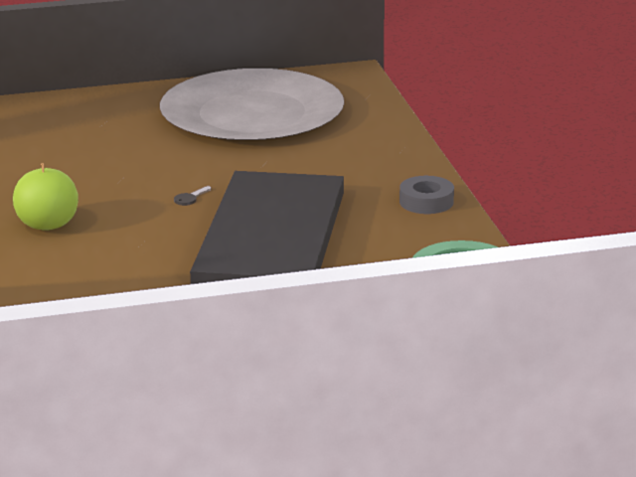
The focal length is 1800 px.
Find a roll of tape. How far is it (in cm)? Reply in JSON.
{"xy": [426, 194], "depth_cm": 202.2}
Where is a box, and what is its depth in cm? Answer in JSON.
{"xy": [269, 226], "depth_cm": 194.8}
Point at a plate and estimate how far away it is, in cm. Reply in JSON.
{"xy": [251, 103], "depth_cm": 230.2}
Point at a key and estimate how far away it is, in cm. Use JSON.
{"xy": [189, 197], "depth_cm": 205.7}
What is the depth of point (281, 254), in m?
1.887
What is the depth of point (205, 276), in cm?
185.8
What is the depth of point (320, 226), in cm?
194.6
